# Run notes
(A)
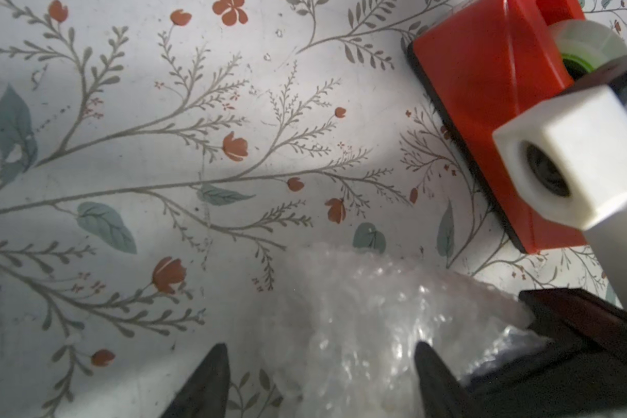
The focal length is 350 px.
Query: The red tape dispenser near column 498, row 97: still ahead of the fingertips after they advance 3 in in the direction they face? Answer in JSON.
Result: {"result": true}
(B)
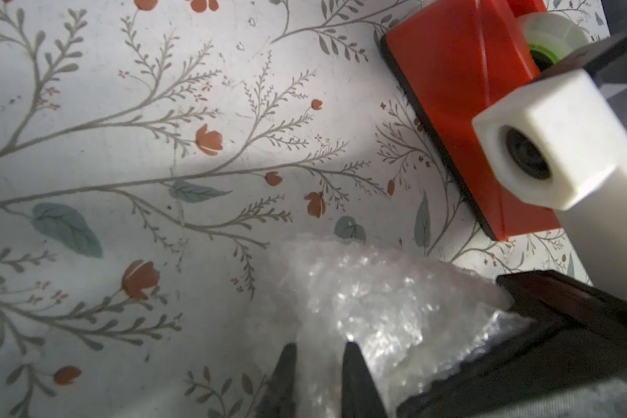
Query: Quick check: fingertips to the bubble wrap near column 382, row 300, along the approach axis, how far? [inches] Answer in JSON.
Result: {"result_in": 0.5}
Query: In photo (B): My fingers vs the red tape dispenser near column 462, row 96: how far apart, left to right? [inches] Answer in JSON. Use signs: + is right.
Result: {"right_in": 3.1}
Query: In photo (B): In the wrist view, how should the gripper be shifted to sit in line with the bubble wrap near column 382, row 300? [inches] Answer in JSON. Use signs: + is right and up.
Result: {"right_in": 0.8, "up_in": 0.3}
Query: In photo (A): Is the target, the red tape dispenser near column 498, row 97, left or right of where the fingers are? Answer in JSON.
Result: {"result": "right"}
